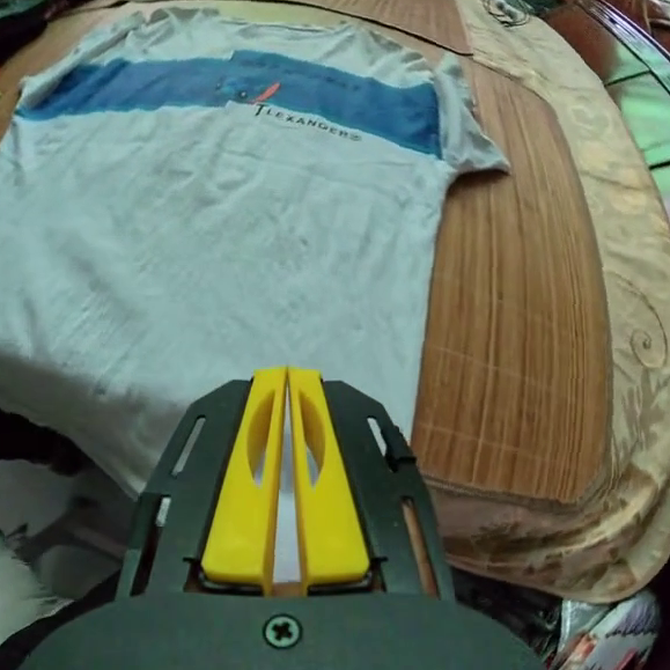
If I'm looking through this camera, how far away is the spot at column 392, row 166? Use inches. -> Around 12.9in.
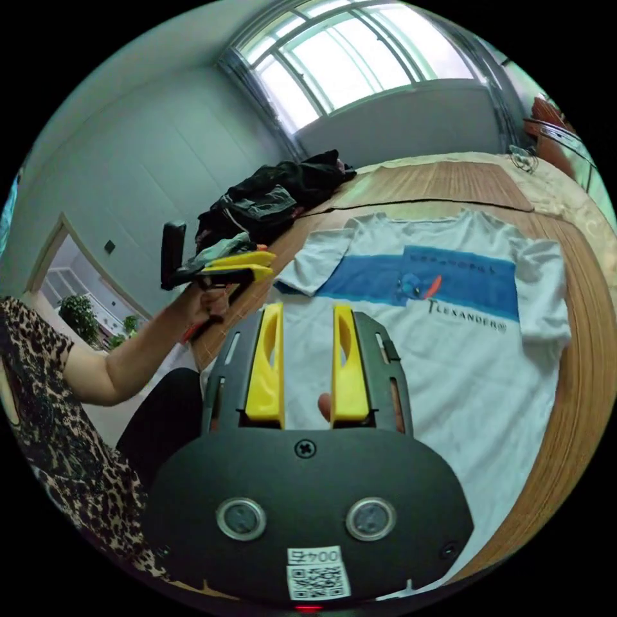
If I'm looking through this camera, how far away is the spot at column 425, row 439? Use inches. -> Around 5.4in.
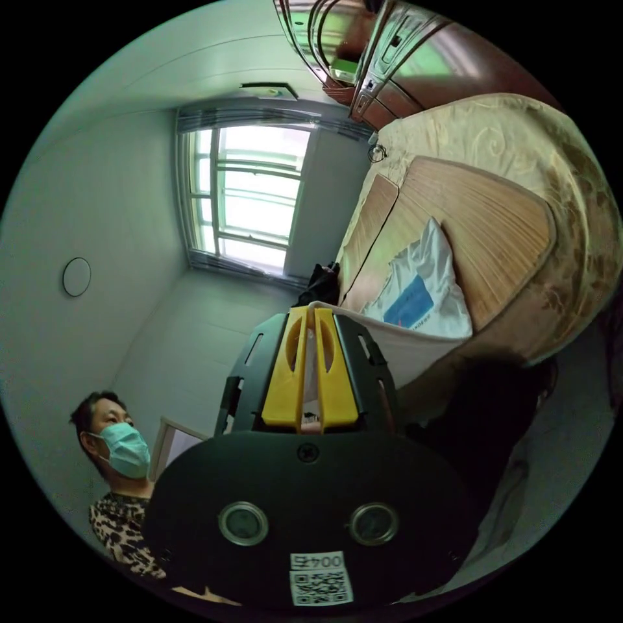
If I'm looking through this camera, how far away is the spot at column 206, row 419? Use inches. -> Around 71.6in.
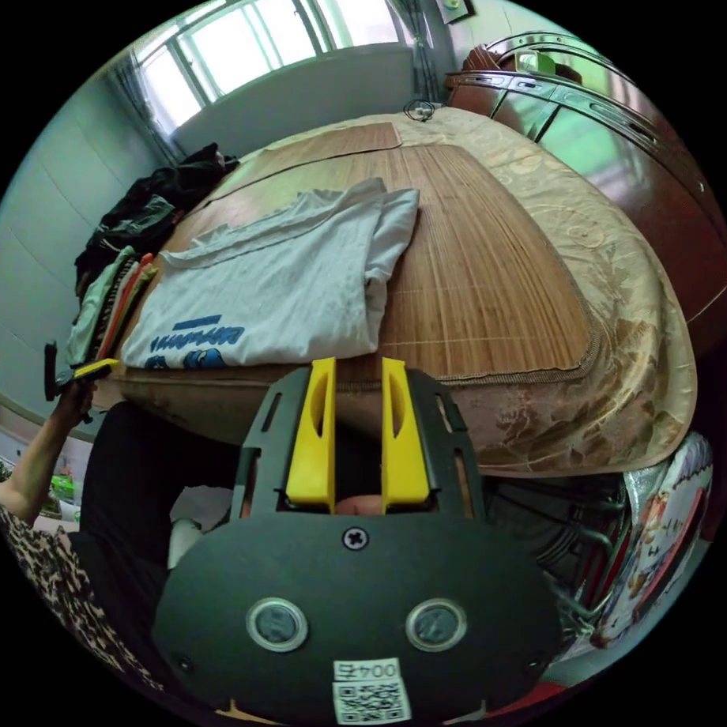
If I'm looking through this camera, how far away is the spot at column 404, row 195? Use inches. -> Around 11.7in.
